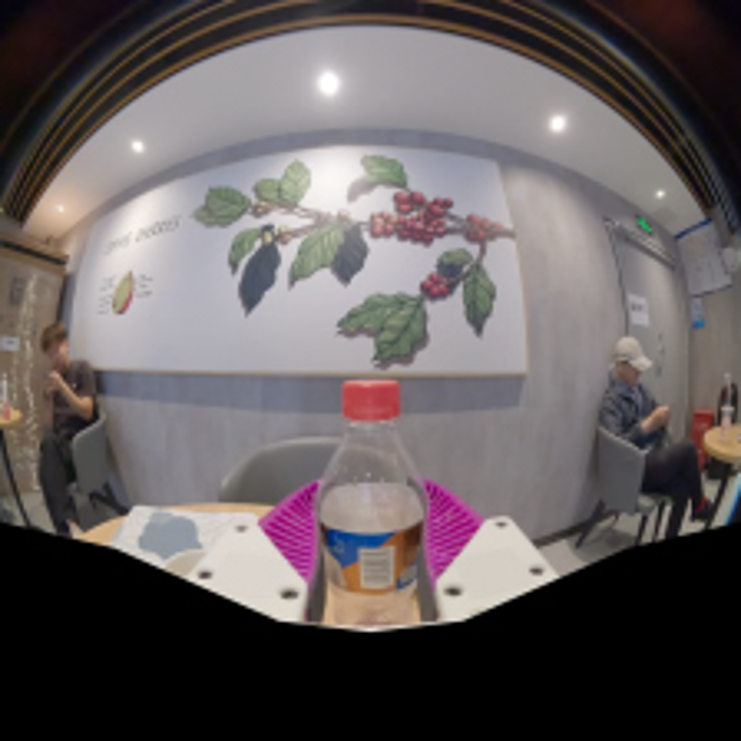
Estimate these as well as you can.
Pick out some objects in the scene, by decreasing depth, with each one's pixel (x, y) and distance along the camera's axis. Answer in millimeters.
coffee plant wall picture: [339, 259]; 1213 mm
gray chair: [269, 474]; 1001 mm
white printed paper: [153, 534]; 299 mm

